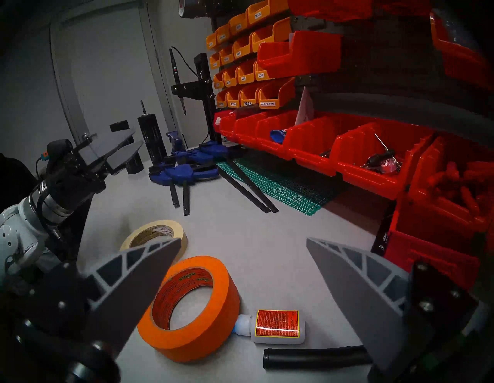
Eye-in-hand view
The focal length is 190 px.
Q1. If the gripper is at the image centre, which way, right or left, must it move in the image to get away from the black cylinder at pixel column 345, row 357?
A1. Left.

Q2. Is the black cylinder at pixel column 345, row 357 closer to the image's right edge than to its left edge?
A2. Yes.

